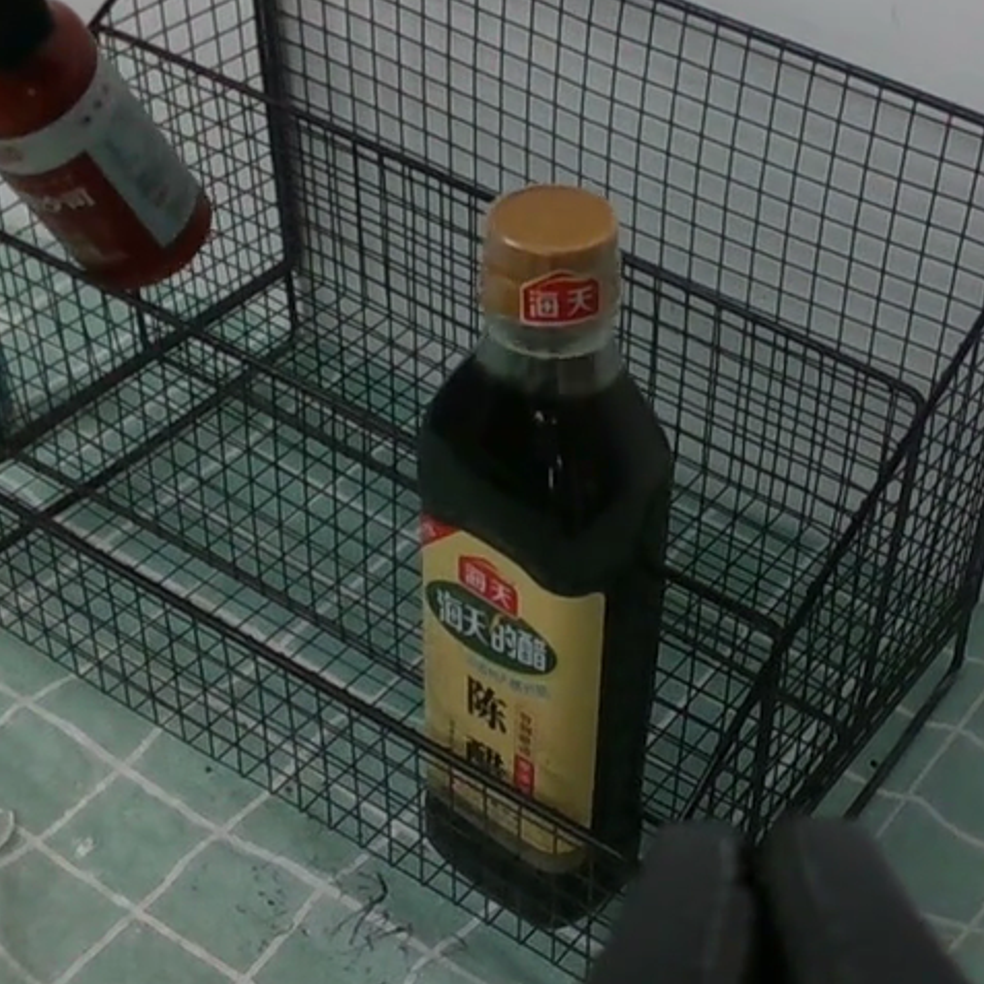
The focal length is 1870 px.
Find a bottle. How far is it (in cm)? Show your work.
Location: (67, 137)
Opposite edges: (2, 180), (122, 79)
Size in pixels = √((122 − 2)² + (180 − 79)²) = 157 px
Real size ≈ 5.0 cm
Depth = focal length × real size / size in pixels = 1870 × 5.0 / 157 = 59.6 cm
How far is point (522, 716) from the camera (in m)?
0.552
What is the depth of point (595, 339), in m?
0.478
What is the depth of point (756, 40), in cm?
66.4
